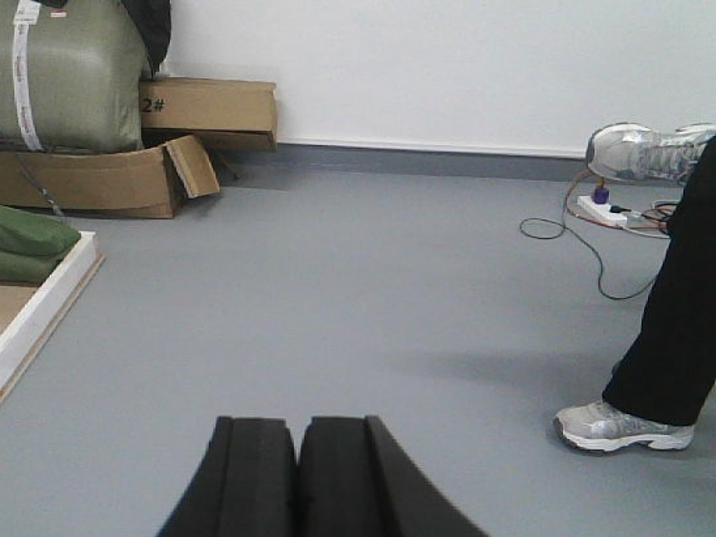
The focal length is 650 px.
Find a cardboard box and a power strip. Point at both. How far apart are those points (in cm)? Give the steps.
Cardboard box: at (233, 114), depth ~ 238.8 cm
Power strip: at (599, 212), depth ~ 240.1 cm
Offset in the image plane ~ 139.6 cm
Depth offset = 240.1 - 238.8 = 1.3 cm
Distance = sqrt(offset in the image plane**2 + depth offset**2) = sqrt(139.6**2 + 1.3**2) = 139.6 cm
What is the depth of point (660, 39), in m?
2.355
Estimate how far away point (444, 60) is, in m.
2.481
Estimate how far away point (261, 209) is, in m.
2.435
